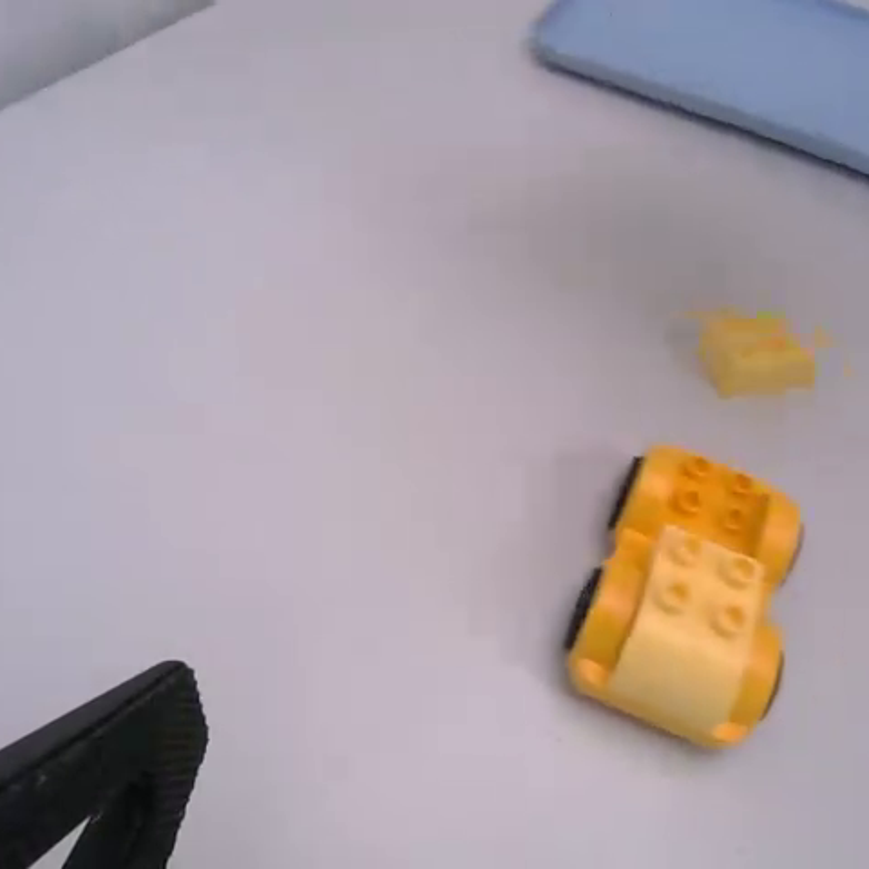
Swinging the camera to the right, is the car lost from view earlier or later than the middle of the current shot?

Later.

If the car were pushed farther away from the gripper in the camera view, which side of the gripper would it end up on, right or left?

Right.

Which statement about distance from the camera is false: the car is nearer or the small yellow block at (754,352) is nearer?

The small yellow block is nearer.

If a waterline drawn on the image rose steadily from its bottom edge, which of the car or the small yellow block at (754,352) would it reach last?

The small yellow block.

